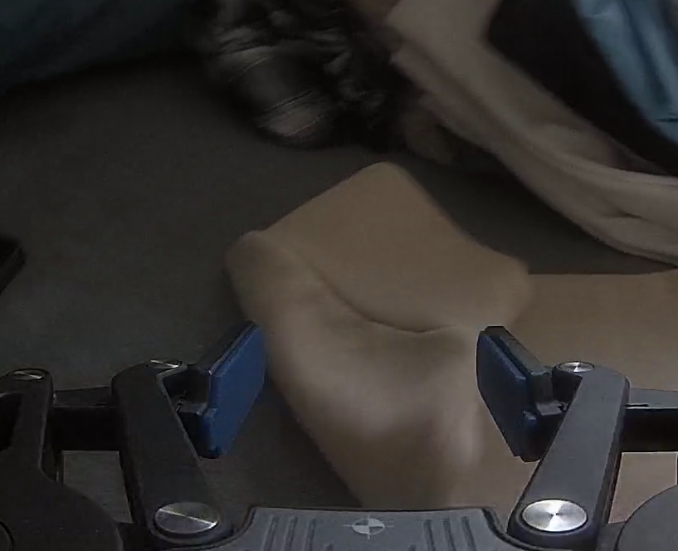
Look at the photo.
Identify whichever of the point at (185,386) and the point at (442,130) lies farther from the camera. point at (442,130)
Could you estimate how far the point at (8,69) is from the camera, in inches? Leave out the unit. 12.7
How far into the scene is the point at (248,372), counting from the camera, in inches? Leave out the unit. 5.1
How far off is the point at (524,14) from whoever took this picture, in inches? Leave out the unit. 10.0
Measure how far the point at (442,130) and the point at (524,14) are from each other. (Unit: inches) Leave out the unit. 4.3
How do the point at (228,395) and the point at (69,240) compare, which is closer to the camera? point at (228,395)
